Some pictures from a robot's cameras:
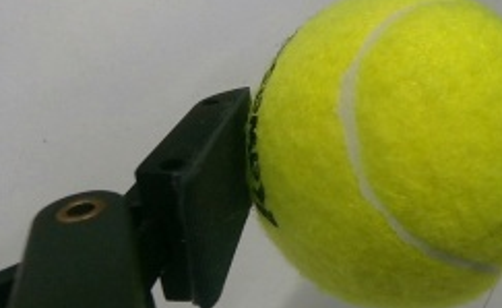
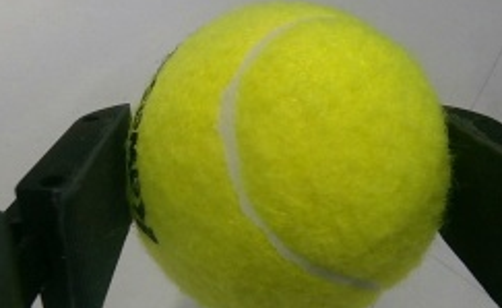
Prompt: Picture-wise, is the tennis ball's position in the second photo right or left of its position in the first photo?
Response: left

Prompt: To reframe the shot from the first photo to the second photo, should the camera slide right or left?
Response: right

